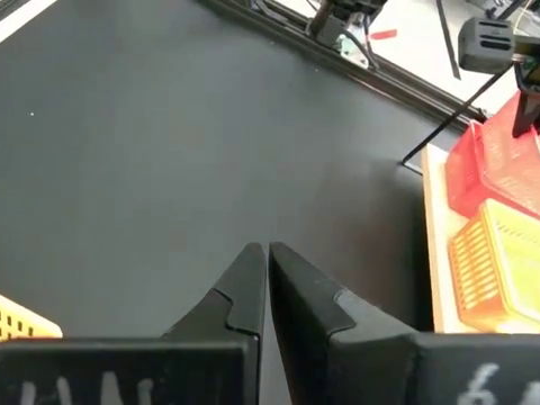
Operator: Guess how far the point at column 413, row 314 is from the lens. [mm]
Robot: Close to 394 millimetres.
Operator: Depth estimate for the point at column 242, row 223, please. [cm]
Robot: 36.5 centimetres.
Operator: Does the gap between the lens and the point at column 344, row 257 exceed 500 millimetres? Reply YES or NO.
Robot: NO
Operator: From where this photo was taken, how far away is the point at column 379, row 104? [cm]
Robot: 58.3 centimetres, roughly.
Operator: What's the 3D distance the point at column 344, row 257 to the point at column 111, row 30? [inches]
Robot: It comes to 15.1 inches.
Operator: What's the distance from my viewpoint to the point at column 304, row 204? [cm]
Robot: The depth is 41.2 centimetres.
